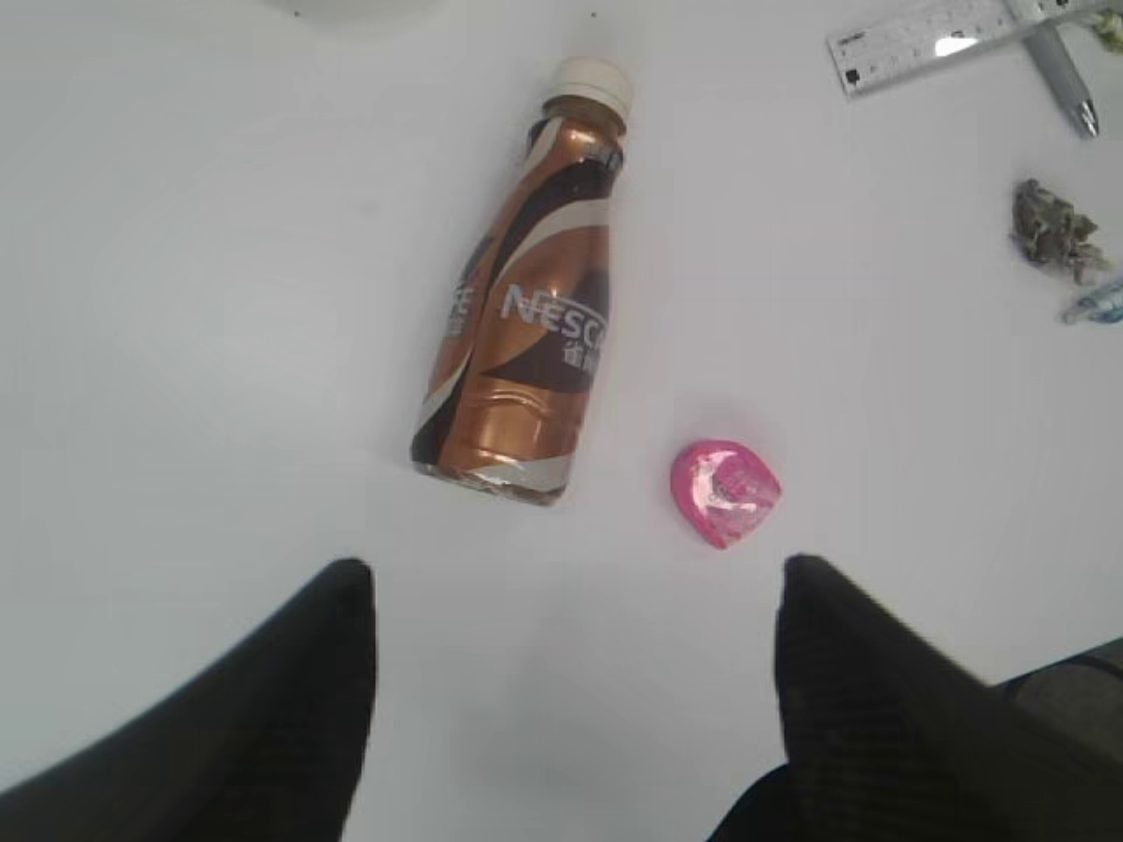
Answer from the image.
How long is the brown coffee bottle at (523, 335) physically, in centimetres? A rough figure will do. Tell me briefly.
=> End to end, the brown coffee bottle at (523, 335) spans about 16 cm.
How wide is the brown coffee bottle at (523, 335), for grasping purposes, in centimetres? A rough figure will do. Tell me briefly.
=> To fit around the brown coffee bottle at (523, 335), the fingers should spread 5 cm.
How far away does the brown coffee bottle at (523, 335) sit from the point where this was shot, in centimetres? A rough figure will do. Tell me briefly.
=> The depth of the brown coffee bottle at (523, 335) is 29 cm.
